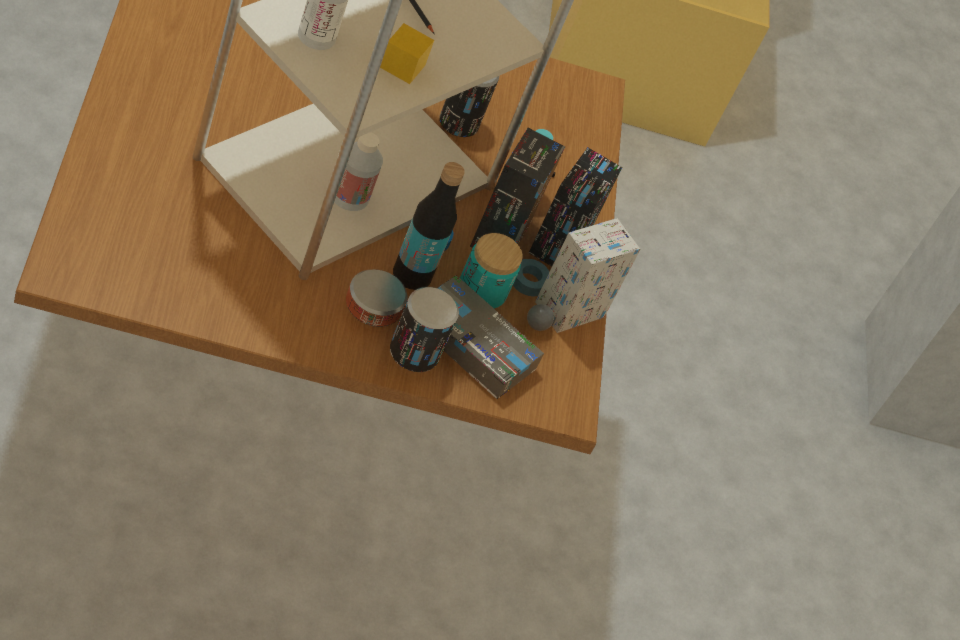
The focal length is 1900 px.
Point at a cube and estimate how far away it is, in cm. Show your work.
Position in the image: (406, 53)
Edges: (394, 75), (418, 32)
Apparent size = √((418 - 394)² + (75 - 32)²) = 49 px
Actual size ≈ 6.9 cm
Depth = focal length · actual size / apparent size = 1900 · 6.9 / 49 = 267.6 cm
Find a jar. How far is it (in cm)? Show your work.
Position in the image: (493, 267)
Edges: (479, 295), (506, 236)
Apparent size = √((506 - 479)² + (295 - 236)²) = 65 px
Actual size ≈ 9.5 cm
Depth = focal length · actual size / apparent size = 1900 · 9.5 / 65 = 277.7 cm
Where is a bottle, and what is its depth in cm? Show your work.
Position in the image: (429, 231)
Edges: (413, 218), (450, 233)
Apparent size = √((450 - 413)² + (233 - 218)²) = 40 px
Actual size ≈ 5.7 cm
Depth = focal length · actual size / apparent size = 1900 · 5.7 / 40 = 270.8 cm
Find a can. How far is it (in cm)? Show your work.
Position in the image: (376, 298)
Edges: (349, 288), (403, 308)
Apparent size = √((403 - 349)² + (308 - 288)²) = 58 px
Actual size ≈ 8.2 cm
Depth = focal length · actual size / apparent size = 1900 · 8.2 / 58 = 268.6 cm
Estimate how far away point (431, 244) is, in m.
2.725
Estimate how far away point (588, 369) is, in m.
2.803
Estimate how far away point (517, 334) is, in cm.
275.2
